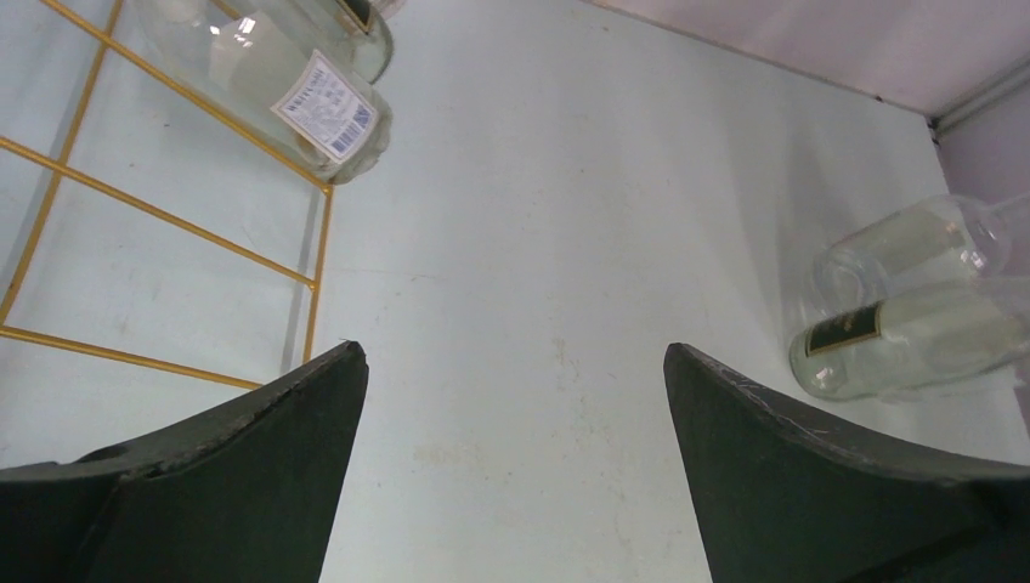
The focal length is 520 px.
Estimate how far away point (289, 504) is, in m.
0.101
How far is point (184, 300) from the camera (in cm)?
37.5
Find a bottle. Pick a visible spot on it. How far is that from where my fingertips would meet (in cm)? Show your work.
Where the fingertips would meet: pixel (510, 354), depth ≈ 14.9 cm
Bottle: pixel (934, 334), depth ≈ 41.1 cm
Ahead = object depth − fingertip depth = 41.1 − 14.9 = 26.2 cm
Right of the fingertips ≈ 33.3 cm
Down from the fingertips ≈ 1.6 cm
Straight-line distance = √(ahead² + right² + down²) = √(26.2² + 33.3² + 1.6²) = 42.4 cm
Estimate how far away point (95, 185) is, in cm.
37.6
